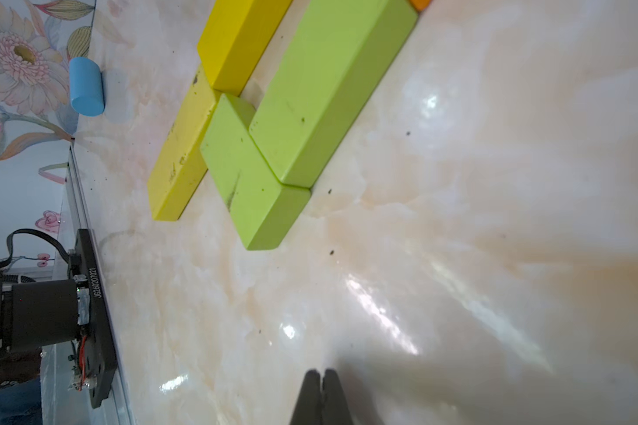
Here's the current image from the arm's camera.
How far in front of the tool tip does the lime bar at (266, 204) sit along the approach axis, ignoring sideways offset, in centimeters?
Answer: 4 centimeters.
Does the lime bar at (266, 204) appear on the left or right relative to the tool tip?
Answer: Left.
